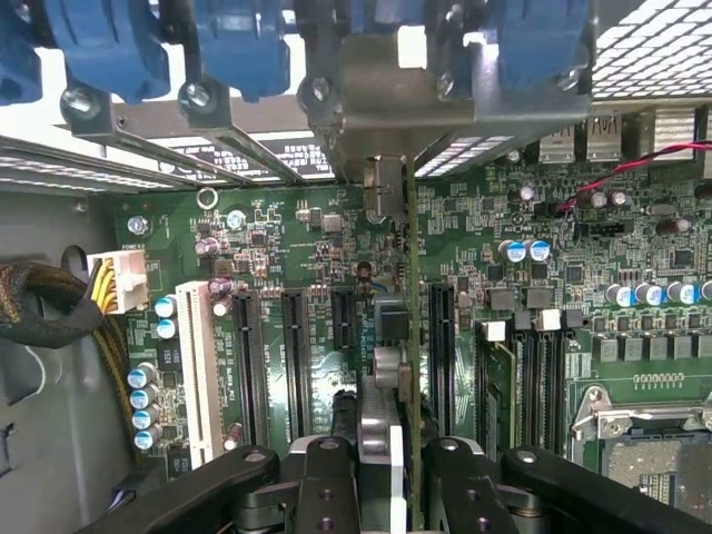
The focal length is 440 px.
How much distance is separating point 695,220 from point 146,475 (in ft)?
0.833

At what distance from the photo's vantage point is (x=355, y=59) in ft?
0.233

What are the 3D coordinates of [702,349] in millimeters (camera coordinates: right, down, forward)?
(147, 33, 183)

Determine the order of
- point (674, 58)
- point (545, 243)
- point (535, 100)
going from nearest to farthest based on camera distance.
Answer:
point (535, 100) < point (674, 58) < point (545, 243)

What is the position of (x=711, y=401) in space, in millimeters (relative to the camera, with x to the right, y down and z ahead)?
(156, 56, 190)

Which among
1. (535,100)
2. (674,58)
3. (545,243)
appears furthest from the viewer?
(545,243)

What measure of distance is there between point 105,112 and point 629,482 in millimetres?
236

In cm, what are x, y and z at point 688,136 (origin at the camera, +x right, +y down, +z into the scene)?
(11.6, -4.7, 15.1)

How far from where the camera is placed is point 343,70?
0.072 m

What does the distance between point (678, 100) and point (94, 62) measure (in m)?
0.168

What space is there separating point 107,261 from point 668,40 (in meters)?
0.179

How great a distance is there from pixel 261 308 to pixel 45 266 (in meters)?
0.078

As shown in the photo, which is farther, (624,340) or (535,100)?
(624,340)

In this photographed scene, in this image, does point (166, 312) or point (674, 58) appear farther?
point (166, 312)

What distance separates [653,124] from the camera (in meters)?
0.151

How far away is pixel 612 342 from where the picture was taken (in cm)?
17.9

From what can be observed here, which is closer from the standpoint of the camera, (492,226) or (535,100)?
(535,100)

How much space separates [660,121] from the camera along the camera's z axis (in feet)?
0.492

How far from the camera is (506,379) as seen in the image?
15.8 centimetres

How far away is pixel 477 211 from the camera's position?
0.182 metres

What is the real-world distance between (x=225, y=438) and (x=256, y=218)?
9.5cm

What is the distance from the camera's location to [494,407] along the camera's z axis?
0.172 m

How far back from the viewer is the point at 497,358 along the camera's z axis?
0.165m
